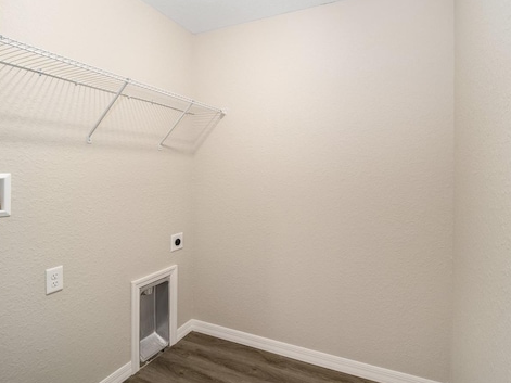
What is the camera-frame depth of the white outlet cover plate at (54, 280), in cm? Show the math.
Opposite edges: (54, 267), (54, 293)
True span parallel to the image plane: about 13.1 cm
Span in pixels = 293 - 267 = 26 px
Focal length: about 270 px
Distance from the camera = focal length * true span / span in pixels = 270 * 13.1 / 26 = 136.0 cm
